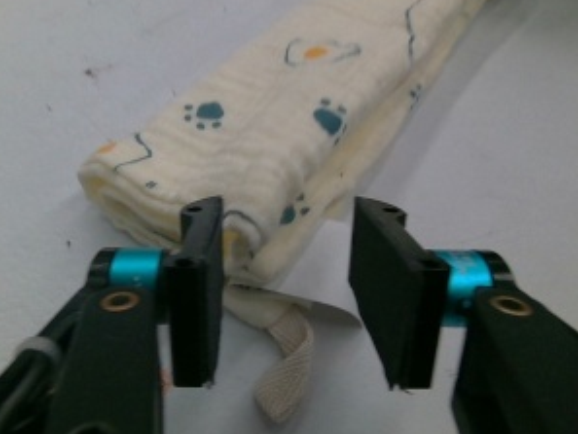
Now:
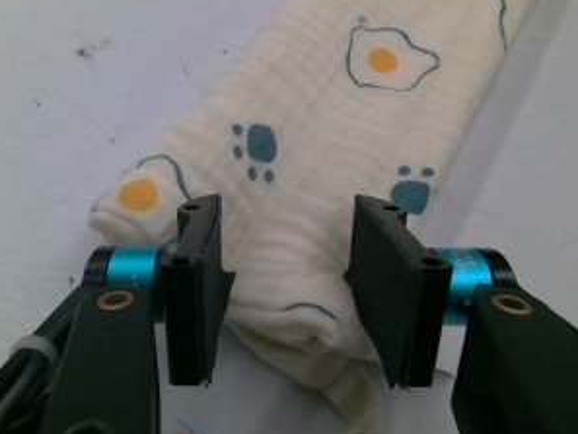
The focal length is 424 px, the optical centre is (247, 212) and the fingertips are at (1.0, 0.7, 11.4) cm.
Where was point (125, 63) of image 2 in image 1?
[124, 83]
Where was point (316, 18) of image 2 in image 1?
[269, 47]
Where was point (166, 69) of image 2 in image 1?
[157, 90]
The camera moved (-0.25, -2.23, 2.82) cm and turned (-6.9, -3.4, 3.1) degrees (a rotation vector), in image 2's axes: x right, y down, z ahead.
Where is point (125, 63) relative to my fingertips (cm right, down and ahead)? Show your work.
Same point in image 1: (124, 83)
Lens distortion: small
With the camera's turn undone = (124, 83) rotated by (6.9, 3.4, -3.1) degrees = (138, 34)
Shift in y = 34 - 63 = -29 px
Pixels from centre = 34 - 212 = -178 px
Depth = (focal length * move down - pixels from centre * move ahead) / shift = (424 * (-2.23) - (-178) * 2.82) / (-29) = (-945.52 - (-501.96)) / (-29) = -443.56 / (-29) = 15.3 cm
Right of the camera = (x - centre x) * depth / focal length = (125 - 247) * 15.3 / 424 = -4.4 cm
Down from the camera = (y - centre y) * depth / focal length = (63 - 212) * 15.3 / 424 = -5.4 cm
From the fingertips = (right, down, depth) - fingertips = (-4.4, -5.4, 15.3) - (1.0, 0.7, 11.4) = (-5.4, -6.1, 3.9) cm
Between the fingers? no
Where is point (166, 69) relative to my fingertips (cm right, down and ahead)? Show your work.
Same point in image 1: (157, 90)
Lens distortion: small
With the camera's turn undone = (157, 90) rotated by (6.9, 3.4, -3.1) degrees = (172, 39)
Shift in y = 39 - 69 = -30 px
Pixels from centre = 39 - 212 = -173 px
Depth = (focal length * move down - pixels from centre * move ahead) / shift = (424 * (-2.23) - (-173) * 2.82) / (-30) = (-945.52 - (-487.86)) / (-30) = -457.66 / (-30) = 15.3 cm
Right of the camera = (x - centre x) * depth / focal length = (166 - 247) * 15.3 / 424 = -2.9 cm
Down from the camera = (y - centre y) * depth / focal length = (69 - 212) * 15.3 / 424 = -5.2 cm
From the fingertips = (right, down, depth) - fingertips = (-2.9, -5.2, 15.3) - (1.0, 0.7, 11.4) = (-3.9, -5.9, 3.9) cm
Between the fingers? no
